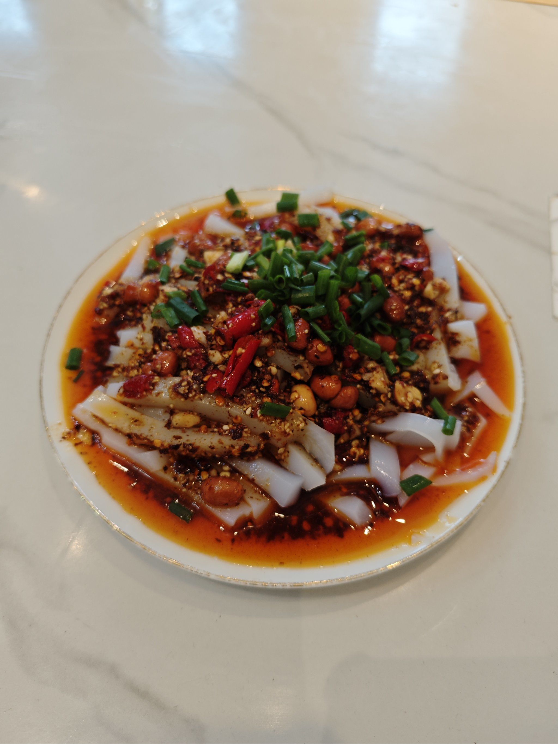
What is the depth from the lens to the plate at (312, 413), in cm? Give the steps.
Edge pixels: (39, 386), (524, 386)
Physical span parallel to the image plane ~ 23.0 cm
Apparent span = 524 - 39 = 485 px
Focal length ~ 540 px
Distance = focal length * physical span / apparent span = 540 * 23.0 / 485 = 25.6 cm
